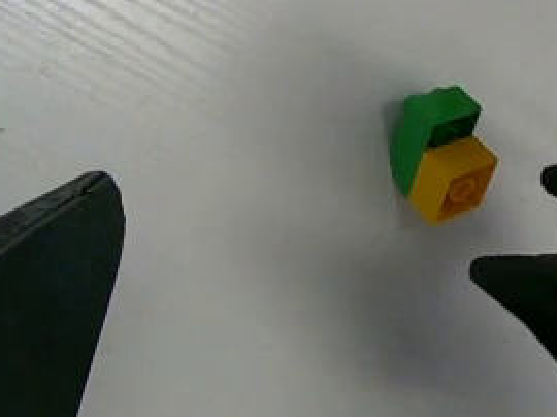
Q1. What is the distance between the surface at (x=110, y=193) and the surface at (x=227, y=122), measured point to point?
A) 10.6 cm
B) 19.1 cm
A1. B)

Q2. Give the depth of the surface at (x=223, y=145) relative to the camera.
A) 34.2 cm
B) 23.3 cm
A2. A)

Q3. What's the z-distance of the surface at (x=430, y=275) from the camera?
A) 106.2 cm
B) 66.2 cm
C) 41.2 cm
D) 170.6 cm
A3. C)

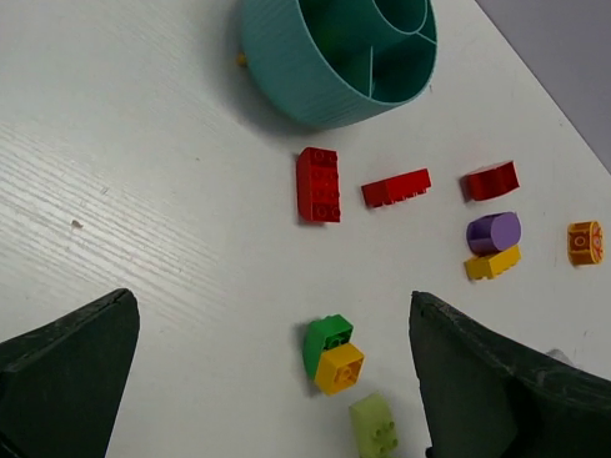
Q4. What is the distance between the surface at (x=291, y=120) and the surface at (x=491, y=424), measured point to point?
A) 37.1 cm
B) 81.5 cm
C) 393.2 cm
D) 179.1 cm
A4. A)

Q5. Give the depth of the surface at (x=114, y=184) relative to the camera.
A) 16.6 cm
B) 66.6 cm
C) 133.5 cm
D) 33.2 cm
A5. D)

Q6. What's the z-distance of the surface at (x=90, y=411) from the camera?
A) 11.2 cm
B) 6.1 cm
A6. A)

